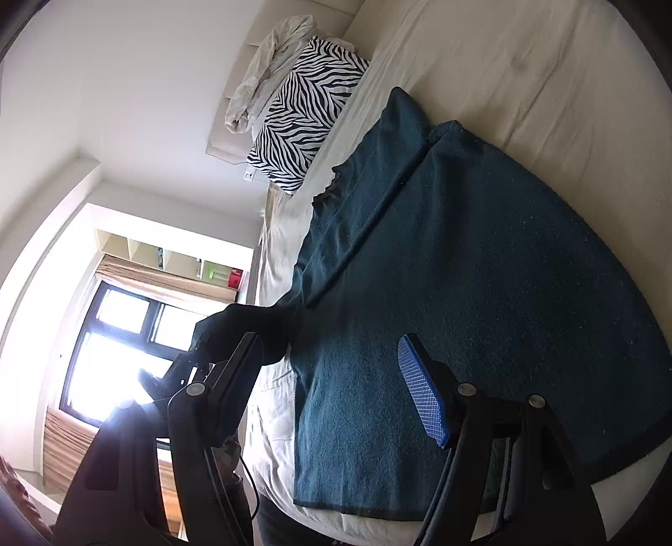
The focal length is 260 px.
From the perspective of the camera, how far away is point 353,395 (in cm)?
28.1

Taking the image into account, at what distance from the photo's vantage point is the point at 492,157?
0.17 meters

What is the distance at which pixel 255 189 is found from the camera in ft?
7.66

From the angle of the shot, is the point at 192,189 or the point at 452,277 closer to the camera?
the point at 452,277

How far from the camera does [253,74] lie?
0.81 metres

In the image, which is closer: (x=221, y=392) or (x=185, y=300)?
(x=221, y=392)

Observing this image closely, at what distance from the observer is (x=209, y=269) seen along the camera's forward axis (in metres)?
2.64

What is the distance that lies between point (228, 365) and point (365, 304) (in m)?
0.24

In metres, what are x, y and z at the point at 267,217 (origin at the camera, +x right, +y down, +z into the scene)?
(-0.345, -0.291, 1.438)

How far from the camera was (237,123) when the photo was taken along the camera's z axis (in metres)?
1.01

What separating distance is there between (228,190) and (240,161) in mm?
426

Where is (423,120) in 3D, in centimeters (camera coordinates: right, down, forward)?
(12.4, -19.1, 27.6)

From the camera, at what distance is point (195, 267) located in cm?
265.8

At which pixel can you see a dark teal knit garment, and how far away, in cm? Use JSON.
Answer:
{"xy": [462, 273], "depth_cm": 19.1}

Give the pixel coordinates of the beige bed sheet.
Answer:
(525, 63)

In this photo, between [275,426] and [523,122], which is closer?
[523,122]

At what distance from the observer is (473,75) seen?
204 millimetres

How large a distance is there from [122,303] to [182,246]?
1.17 metres

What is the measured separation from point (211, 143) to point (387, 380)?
2225 millimetres
